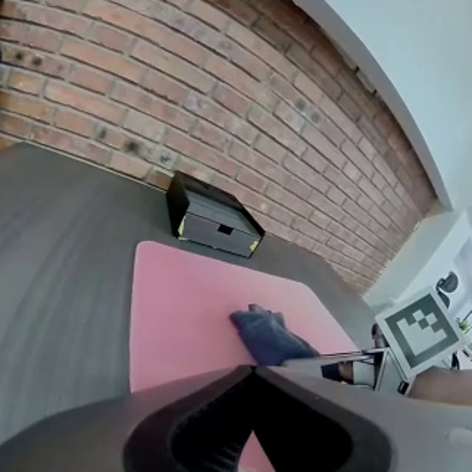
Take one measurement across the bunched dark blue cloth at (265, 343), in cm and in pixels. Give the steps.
True span ≈ 5.9 cm
Endpoints: (253, 356), (286, 324)
Span in pixels = √((286 − 253)² + (356 − 324)²) = 46 px
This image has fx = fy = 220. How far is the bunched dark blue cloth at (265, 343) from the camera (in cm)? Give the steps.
Distance = focal length × true span ÷ span in pixels = 220 × 5.9 ÷ 46 = 28.2 cm
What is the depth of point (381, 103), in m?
0.676
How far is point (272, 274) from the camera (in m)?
0.542
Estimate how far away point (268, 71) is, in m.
0.520
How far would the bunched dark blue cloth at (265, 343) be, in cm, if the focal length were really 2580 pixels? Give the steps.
Distance = focal length × true span ÷ span in pixels = 2580 × 5.9 ÷ 46 = 330.9 cm
